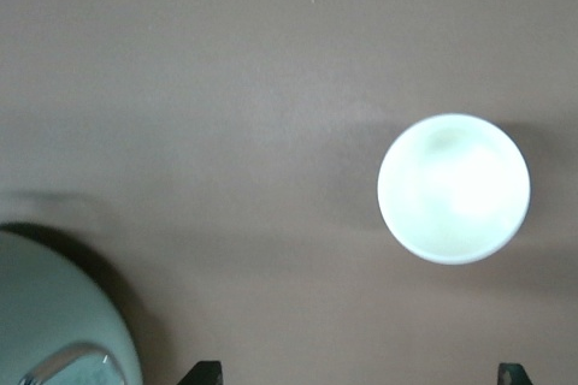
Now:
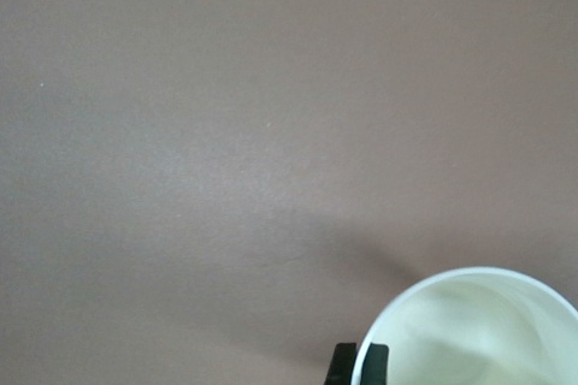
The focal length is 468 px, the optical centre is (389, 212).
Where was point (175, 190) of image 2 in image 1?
[262, 71]
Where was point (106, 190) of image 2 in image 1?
[217, 86]
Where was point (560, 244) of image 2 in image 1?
[564, 19]
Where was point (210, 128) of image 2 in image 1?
[271, 16]
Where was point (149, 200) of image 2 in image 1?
[248, 84]
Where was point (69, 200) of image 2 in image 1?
[196, 101]
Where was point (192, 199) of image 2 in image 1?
[276, 73]
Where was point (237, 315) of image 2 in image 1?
[333, 147]
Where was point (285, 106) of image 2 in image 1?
out of view
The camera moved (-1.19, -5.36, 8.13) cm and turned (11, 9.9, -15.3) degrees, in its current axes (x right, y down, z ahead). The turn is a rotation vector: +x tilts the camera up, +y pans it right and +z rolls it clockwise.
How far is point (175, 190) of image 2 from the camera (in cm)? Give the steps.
In image 1: (262, 71)
Lens distortion: small
Without the rotation = (262, 71) rotated by (-11, -9.9, 15.3) degrees = (210, 120)
Disparity in y = 120 - 190 = -70 px
Pixels from centre = 120 - 212 = -92 px
Depth = (focal length * move down - pixels from centre * move ahead) / disparity = (468 * (-5.36) - (-92) * 8.13) / (-70) = (-2508.48 - (-747.96)) / (-70) = -1760.52 / (-70) = 25.2 cm
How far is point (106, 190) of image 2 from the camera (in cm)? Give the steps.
In image 1: (217, 86)
Lens distortion: small
Without the rotation = (217, 86) rotated by (-11, -9.9, 15.3) degrees = (159, 119)
Disparity in y = 119 - 190 = -71 px
Pixels from centre = 119 - 212 = -93 px
Depth = (focal length * move down - pixels from centre * move ahead) / disparity = (468 * (-5.36) - (-93) * 8.13) / (-71) = (-2508.48 - (-756.09)) / (-71) = -1752.39 / (-71) = 24.7 cm
